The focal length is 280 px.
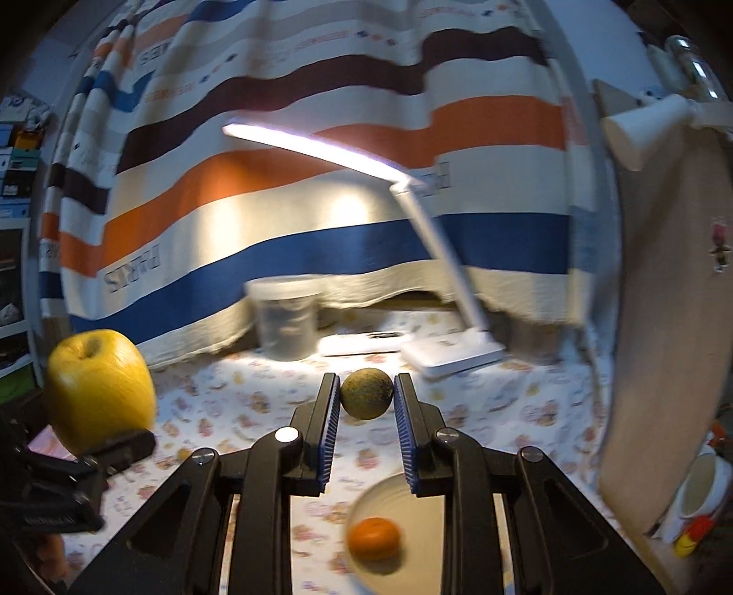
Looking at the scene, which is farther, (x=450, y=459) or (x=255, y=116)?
(x=255, y=116)

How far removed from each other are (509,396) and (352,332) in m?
0.250

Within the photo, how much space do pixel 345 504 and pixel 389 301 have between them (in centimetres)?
30.2

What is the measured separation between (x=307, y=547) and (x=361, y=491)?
4.24 inches

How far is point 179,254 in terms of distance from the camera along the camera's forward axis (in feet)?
1.021

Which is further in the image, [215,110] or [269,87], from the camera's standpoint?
[269,87]

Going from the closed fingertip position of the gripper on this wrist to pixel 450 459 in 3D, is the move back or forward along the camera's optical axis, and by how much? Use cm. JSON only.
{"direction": "back", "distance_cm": 5.9}

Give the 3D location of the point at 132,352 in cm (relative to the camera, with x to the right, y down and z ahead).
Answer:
(-13.7, 2.5, 12.1)

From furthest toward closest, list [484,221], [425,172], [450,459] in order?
[425,172] → [484,221] → [450,459]

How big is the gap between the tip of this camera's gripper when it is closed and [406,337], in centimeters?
26.9

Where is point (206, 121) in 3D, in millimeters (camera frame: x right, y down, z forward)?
(-228, -267, 285)

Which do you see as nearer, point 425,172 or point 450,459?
point 450,459

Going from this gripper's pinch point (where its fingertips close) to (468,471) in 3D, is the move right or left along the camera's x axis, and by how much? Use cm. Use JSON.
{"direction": "right", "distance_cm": 2.6}

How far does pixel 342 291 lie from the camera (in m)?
0.382

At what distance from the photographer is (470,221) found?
0.292m

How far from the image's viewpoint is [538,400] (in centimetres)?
30.7

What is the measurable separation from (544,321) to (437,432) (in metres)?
0.256

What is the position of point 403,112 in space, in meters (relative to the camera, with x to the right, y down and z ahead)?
(0.055, -0.295, 0.344)

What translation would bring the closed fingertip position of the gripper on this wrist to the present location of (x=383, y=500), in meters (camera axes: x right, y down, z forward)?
(0.018, 0.183, 0.138)

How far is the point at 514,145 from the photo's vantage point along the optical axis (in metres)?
0.232

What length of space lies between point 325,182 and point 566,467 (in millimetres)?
546

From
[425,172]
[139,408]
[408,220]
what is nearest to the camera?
[139,408]

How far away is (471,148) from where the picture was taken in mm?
262

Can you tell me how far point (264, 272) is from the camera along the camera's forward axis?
39.4 centimetres

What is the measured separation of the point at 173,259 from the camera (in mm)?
314

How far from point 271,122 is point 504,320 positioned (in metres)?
0.448

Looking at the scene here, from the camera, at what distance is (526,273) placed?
0.266m
